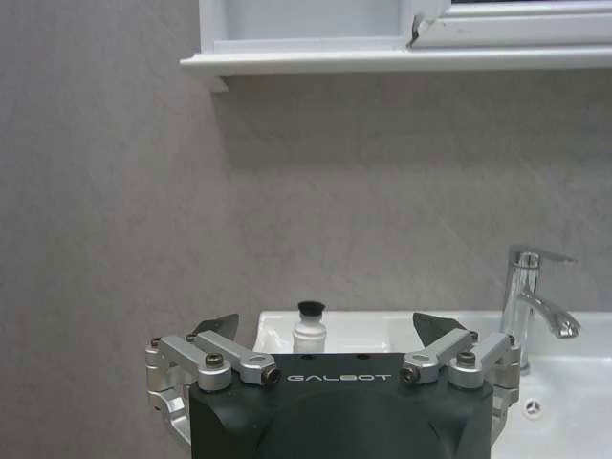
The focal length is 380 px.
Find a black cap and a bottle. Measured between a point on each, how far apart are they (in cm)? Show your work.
Black cap: pixel (309, 308), depth ≈ 42.8 cm
Bottle: pixel (309, 330), depth ≈ 42.3 cm
Offset across the image ≈ 2.4 cm
Depth offset = 42.8 − 42.3 = 0.5 cm
Straight-line distance = √(offset across the image² + depth offset²) = √(2.4² + 0.5²) = 2.5 cm
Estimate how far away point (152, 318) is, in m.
0.67
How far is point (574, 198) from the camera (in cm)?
60.2
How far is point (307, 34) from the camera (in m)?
0.59
